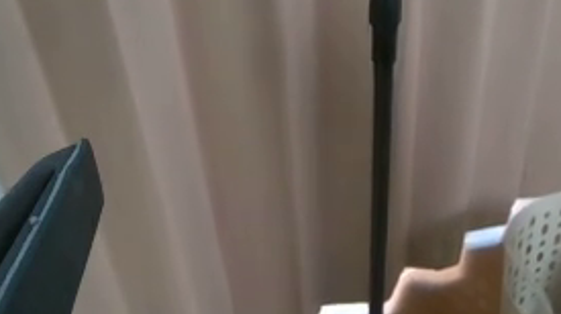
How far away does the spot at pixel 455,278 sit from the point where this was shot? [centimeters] Around 134.5 cm
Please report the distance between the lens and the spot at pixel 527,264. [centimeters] Around 108.4 cm
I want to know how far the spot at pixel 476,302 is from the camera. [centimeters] Around 128.9 cm
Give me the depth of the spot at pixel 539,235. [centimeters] Around 109.6 cm
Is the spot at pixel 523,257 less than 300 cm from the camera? Yes
